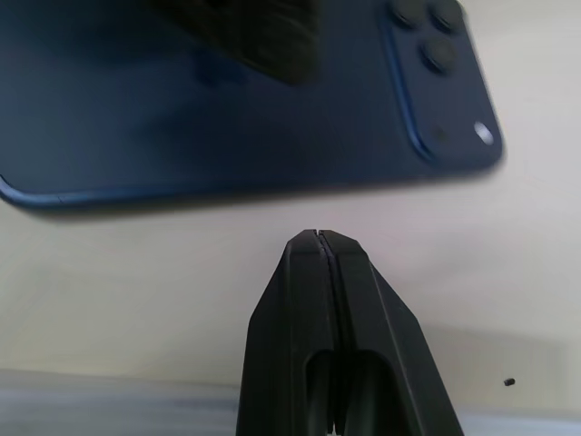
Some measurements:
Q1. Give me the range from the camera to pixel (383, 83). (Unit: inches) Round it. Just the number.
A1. 5

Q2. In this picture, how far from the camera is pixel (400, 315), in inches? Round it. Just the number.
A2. 3

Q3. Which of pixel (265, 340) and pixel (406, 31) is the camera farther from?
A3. pixel (406, 31)

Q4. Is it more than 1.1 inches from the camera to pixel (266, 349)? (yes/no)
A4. yes

